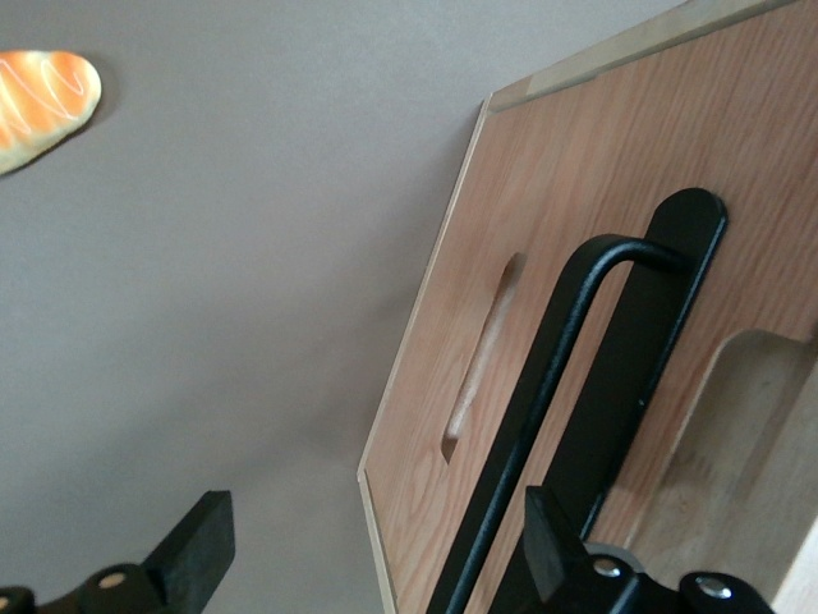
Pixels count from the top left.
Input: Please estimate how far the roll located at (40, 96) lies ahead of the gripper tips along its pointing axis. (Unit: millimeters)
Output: 161 mm
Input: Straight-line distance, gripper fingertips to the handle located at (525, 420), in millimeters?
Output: 52 mm
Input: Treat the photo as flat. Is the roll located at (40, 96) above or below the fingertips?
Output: above
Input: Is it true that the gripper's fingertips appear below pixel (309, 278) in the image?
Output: yes
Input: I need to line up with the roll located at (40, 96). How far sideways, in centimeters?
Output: left by 21.0 cm
